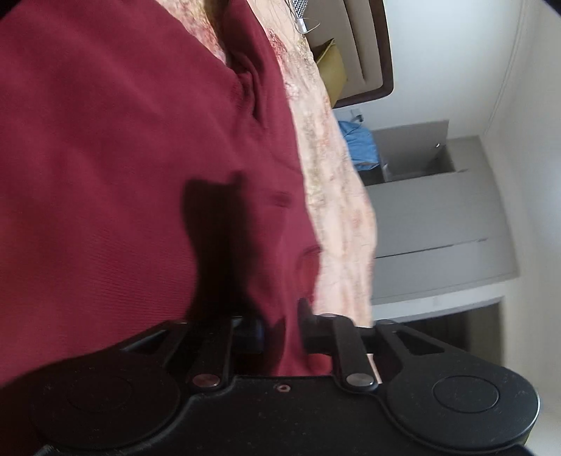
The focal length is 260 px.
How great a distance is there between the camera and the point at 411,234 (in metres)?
2.591

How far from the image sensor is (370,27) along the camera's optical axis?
1215 millimetres

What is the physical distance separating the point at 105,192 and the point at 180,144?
0.060 meters

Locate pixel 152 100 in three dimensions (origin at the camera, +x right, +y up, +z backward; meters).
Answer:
(-0.073, 0.079, -0.118)

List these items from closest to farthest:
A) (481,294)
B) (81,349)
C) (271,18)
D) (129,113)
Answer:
(81,349)
(129,113)
(271,18)
(481,294)

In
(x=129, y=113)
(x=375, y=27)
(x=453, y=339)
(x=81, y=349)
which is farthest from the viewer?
(x=453, y=339)

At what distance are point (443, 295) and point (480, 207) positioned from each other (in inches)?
43.95

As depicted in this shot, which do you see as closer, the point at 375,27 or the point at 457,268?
the point at 375,27

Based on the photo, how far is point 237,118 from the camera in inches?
8.24

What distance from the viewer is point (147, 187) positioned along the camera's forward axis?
0.118 metres

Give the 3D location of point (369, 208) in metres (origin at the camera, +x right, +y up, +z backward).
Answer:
(0.515, 0.202, -1.513)

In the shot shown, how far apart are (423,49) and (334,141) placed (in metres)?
1.638

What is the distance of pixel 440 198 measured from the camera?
2.551 m

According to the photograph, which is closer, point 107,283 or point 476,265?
point 107,283

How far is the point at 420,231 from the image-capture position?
2.562 metres

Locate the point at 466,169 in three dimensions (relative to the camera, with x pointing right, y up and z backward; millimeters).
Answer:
(2199, 871, -2501)

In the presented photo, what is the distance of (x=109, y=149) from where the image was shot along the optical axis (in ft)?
0.312

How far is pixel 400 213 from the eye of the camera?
8.785ft

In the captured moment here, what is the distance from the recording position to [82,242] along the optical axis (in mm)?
81

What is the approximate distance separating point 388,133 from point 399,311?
1.964 metres

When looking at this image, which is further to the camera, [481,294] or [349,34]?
[481,294]

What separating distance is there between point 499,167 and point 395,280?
1.998 meters

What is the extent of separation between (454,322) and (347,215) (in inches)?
151.57
